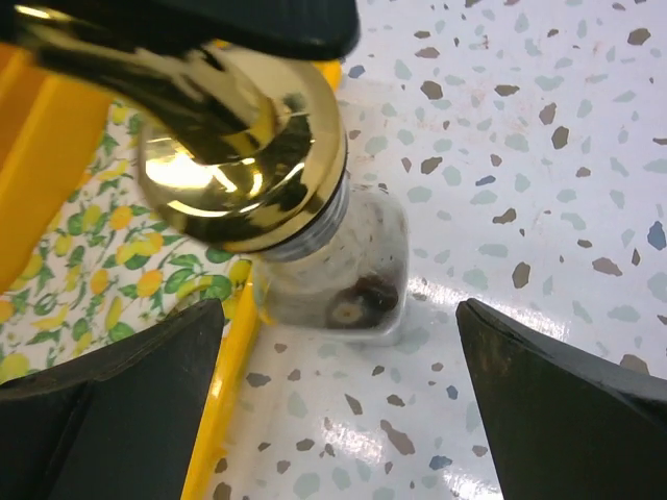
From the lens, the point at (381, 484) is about 293 millimetres away.
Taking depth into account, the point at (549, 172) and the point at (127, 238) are 337 millimetres apart.
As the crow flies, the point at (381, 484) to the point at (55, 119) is 399 millimetres.
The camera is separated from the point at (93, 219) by 348 millimetres.
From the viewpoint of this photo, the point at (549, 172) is 325 millimetres away.
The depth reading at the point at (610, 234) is 307 millimetres.
